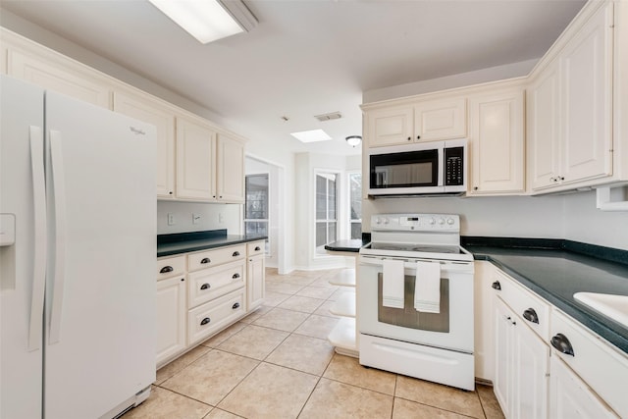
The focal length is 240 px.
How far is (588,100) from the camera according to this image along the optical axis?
121cm

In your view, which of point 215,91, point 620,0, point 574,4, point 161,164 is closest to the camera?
point 620,0

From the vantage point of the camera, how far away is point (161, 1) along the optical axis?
140cm

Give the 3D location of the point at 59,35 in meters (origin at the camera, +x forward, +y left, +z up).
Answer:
(1.74, 1.84, 1.25)

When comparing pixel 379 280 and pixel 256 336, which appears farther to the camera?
pixel 256 336

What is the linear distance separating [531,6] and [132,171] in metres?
2.68

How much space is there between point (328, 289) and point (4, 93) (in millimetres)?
3702

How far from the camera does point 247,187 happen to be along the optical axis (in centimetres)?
539

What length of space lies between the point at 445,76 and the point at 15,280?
3.27m

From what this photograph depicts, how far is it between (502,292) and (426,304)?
1.49ft

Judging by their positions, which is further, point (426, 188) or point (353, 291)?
point (353, 291)

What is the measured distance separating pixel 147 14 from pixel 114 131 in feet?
2.78

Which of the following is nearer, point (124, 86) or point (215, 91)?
point (124, 86)

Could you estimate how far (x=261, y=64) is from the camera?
2.09 m

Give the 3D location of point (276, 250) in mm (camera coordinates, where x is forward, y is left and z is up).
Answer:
(5246, 822, -896)

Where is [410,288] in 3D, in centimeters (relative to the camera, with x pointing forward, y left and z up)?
(179, -72, -58)

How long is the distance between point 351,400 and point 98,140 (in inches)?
86.3

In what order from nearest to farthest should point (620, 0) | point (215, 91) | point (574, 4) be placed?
1. point (620, 0)
2. point (574, 4)
3. point (215, 91)

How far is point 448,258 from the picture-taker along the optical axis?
1.69m

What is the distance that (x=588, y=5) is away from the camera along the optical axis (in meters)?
1.17

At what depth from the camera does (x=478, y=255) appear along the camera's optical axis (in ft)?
5.61

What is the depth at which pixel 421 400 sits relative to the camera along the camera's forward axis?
159 centimetres

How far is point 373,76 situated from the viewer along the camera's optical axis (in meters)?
2.29
